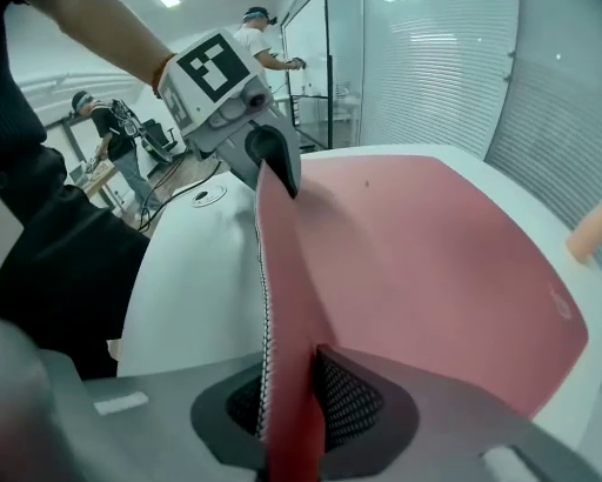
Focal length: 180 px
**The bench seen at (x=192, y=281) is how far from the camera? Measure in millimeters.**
Maybe 166 mm.

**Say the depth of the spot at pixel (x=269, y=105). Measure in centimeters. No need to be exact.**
Roughly 19 cm.

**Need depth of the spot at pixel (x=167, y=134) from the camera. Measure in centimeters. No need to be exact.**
It's 310 cm away.

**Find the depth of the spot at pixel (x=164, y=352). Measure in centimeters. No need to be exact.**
Somewhere near 11 cm.

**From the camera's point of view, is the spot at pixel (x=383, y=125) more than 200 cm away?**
no

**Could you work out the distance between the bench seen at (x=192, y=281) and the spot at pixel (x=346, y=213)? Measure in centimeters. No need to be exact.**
~18 cm

